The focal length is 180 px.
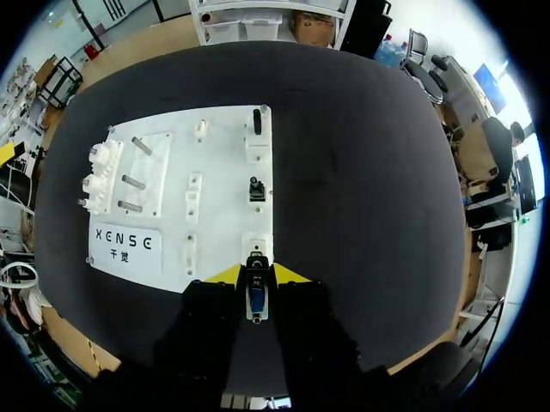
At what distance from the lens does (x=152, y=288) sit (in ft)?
0.613

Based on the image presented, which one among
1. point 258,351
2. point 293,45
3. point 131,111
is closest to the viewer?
point 258,351

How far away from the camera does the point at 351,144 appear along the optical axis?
9.29 inches

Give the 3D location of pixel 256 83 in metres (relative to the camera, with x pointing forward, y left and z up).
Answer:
(0.255, 0.014, 0.193)

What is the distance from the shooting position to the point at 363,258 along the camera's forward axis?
0.671ft

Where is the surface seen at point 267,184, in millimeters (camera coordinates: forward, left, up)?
(211, -3, 18)

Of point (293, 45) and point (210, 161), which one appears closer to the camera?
point (210, 161)

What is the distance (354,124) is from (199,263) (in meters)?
0.296

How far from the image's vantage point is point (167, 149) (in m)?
0.214

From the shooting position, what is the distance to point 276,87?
254 mm

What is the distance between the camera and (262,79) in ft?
0.845

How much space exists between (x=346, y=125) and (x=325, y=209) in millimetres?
138

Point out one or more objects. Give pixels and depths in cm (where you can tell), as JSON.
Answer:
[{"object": "white socket board", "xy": [168, 210], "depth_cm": 20.3}, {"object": "blue insert", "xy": [256, 296], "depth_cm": 9.8}, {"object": "white socket block", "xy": [256, 245]}]

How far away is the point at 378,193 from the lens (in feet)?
0.729

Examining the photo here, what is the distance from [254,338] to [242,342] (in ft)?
0.058

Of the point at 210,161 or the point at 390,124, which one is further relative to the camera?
the point at 390,124

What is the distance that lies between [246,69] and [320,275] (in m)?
0.348

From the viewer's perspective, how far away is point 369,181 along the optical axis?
225 millimetres
